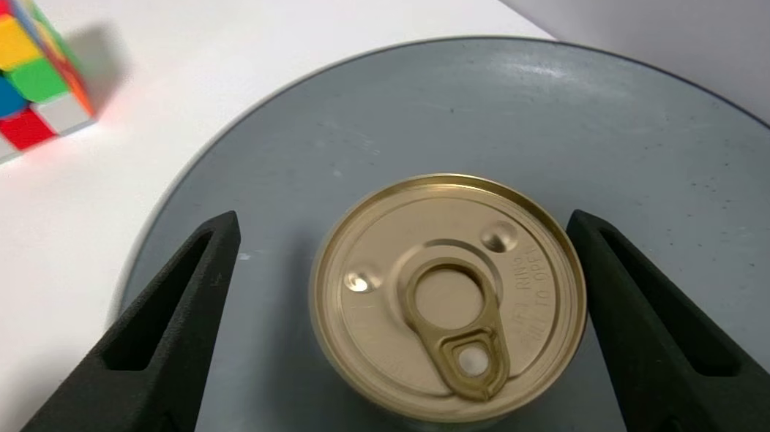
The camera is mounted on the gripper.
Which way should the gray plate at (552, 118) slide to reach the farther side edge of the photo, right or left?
left
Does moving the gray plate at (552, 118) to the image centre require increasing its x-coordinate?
no
